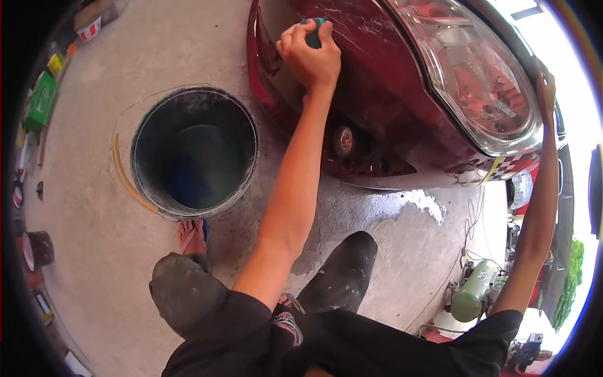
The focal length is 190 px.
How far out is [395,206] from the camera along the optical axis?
3.542ft

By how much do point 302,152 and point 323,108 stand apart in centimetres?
7.7

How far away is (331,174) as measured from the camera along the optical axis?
0.576 meters

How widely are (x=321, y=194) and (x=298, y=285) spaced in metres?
0.413

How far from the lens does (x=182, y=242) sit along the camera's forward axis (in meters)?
0.554

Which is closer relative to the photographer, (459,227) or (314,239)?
(314,239)

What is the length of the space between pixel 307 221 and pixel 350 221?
638 mm

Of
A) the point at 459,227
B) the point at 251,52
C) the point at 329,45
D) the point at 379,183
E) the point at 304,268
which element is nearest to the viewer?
the point at 329,45

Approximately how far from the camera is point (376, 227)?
0.983m

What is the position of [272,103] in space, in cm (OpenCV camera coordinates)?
(-10.1, -26.4, 52.8)

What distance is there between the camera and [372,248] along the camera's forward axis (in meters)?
0.588

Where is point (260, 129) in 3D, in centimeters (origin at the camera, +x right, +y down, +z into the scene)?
(-19.1, -26.0, 75.7)

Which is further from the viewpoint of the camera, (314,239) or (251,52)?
(314,239)

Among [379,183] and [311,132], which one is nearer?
[311,132]

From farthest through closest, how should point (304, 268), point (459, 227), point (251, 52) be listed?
1. point (459, 227)
2. point (304, 268)
3. point (251, 52)

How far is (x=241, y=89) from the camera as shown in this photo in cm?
72.2

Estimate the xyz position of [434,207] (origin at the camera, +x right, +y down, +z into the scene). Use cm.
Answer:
(104.4, 12.1, 133.4)

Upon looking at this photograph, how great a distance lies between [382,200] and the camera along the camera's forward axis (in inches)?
40.36

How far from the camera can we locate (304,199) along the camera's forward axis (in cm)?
29.9

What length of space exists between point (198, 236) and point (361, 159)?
579 millimetres

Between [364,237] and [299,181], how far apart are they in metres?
0.416

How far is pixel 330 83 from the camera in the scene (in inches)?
10.29

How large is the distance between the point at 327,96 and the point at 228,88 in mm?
629
